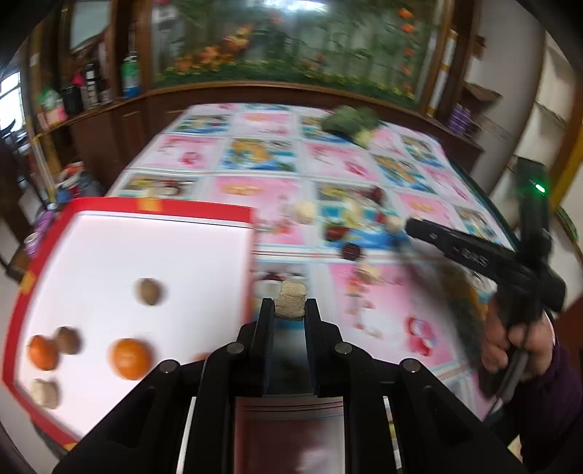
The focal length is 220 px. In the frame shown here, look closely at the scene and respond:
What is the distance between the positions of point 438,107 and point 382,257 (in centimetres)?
173.4

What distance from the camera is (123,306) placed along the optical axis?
0.16 m

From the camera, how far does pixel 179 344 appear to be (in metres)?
0.15

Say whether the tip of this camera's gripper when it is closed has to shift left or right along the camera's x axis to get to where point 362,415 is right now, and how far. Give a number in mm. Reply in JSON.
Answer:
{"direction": "right", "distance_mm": 19}

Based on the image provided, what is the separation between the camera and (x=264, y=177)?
32.4cm

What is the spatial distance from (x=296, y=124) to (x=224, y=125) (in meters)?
0.17

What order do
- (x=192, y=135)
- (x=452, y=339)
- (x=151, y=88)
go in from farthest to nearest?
(x=151, y=88)
(x=192, y=135)
(x=452, y=339)

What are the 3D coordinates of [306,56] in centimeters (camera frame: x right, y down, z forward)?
(10.3, -111.2, 96.0)

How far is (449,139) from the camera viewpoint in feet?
3.67

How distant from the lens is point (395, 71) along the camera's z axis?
1.01 m

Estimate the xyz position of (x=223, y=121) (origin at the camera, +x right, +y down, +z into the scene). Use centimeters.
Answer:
(-15.9, -30.0, 46.4)

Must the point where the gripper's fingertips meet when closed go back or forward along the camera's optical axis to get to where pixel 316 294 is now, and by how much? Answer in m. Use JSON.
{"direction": "forward", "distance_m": 0.078}

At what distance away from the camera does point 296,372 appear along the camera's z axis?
0.520 ft

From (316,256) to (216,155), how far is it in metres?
0.26

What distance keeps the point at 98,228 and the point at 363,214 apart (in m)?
0.35

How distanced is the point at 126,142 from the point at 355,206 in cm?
147.4

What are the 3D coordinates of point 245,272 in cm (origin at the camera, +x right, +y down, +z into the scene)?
(-4.2, 2.4, 21.1)

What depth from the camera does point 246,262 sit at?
0.22 meters

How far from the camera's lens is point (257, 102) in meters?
1.09

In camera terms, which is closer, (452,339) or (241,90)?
(452,339)

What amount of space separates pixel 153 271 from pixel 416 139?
2.370ft

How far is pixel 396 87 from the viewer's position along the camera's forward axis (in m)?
1.07

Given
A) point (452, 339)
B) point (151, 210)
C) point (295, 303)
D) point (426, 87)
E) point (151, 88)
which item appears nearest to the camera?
point (295, 303)

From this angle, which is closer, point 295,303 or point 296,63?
point 295,303

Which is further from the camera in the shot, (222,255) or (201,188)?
(201,188)

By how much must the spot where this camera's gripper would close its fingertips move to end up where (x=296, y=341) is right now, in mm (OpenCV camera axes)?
(6, 44, 45)

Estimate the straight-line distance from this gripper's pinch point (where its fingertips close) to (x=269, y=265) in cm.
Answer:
9.7
